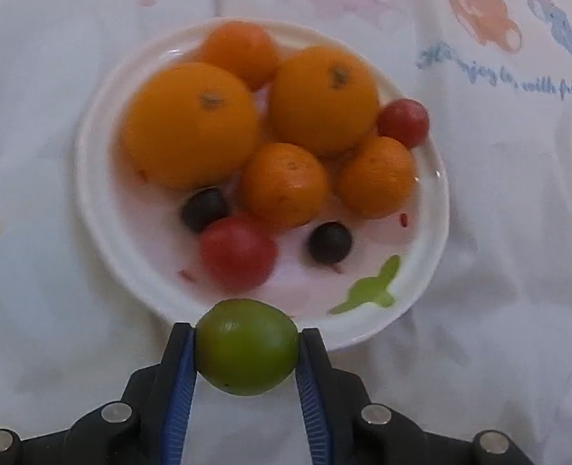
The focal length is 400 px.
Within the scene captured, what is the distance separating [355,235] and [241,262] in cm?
7.5

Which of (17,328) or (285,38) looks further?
(285,38)

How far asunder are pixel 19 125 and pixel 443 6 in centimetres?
34.0

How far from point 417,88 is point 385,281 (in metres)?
0.148

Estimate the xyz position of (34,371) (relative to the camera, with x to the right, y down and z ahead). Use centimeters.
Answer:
(-11.0, 6.2, 14.3)

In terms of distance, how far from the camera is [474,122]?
0.262m

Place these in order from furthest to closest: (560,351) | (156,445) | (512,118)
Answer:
1. (512,118)
2. (560,351)
3. (156,445)

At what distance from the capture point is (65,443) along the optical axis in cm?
6.2

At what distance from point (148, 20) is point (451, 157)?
0.212 meters

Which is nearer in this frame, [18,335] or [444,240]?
[18,335]

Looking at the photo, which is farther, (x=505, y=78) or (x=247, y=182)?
(x=505, y=78)

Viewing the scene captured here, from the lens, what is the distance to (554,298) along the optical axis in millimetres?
241

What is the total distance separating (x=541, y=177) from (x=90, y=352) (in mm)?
326

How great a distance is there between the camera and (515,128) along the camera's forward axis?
279 mm

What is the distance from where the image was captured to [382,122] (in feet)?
0.696

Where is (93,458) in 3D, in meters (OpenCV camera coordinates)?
(-0.035, 0.043, 0.060)

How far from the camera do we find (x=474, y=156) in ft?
0.820

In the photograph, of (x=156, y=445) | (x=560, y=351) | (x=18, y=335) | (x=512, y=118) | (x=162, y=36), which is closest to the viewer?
(x=156, y=445)

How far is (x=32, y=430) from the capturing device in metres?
0.134

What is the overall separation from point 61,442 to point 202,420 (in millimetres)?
107

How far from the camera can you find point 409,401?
0.640 ft

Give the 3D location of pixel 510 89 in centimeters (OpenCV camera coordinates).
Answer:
(19.9, -12.3, 29.4)

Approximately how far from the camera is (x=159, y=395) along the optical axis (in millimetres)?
81
